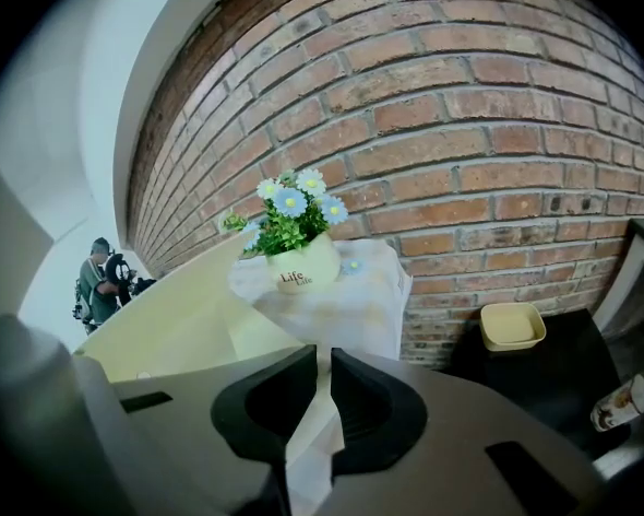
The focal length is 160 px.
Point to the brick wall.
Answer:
[473, 148]

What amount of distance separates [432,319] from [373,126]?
1.621 feet

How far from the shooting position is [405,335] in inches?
18.92

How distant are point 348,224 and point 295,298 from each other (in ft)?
0.62

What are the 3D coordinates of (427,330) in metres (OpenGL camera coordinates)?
(0.330, -0.227, -0.436)

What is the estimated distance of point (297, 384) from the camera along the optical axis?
8.1 cm

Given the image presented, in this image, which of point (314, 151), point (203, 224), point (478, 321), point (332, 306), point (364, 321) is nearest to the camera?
point (364, 321)

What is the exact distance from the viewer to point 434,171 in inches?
8.99

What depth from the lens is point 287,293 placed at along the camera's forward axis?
28.5 cm

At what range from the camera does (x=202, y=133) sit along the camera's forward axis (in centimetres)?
33.8

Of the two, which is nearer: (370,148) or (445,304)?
(370,148)

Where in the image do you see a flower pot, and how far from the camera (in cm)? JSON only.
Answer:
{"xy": [294, 262], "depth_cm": 24.7}

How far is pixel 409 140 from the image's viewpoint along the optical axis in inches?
8.61

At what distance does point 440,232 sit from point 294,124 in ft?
1.15

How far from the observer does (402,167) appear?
24.8 cm

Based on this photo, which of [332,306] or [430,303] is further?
[430,303]

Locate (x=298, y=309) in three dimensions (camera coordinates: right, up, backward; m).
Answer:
(-0.036, -0.079, -0.243)

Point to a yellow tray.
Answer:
(513, 326)

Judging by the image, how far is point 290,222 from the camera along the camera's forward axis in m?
0.20

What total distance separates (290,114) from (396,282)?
0.37m
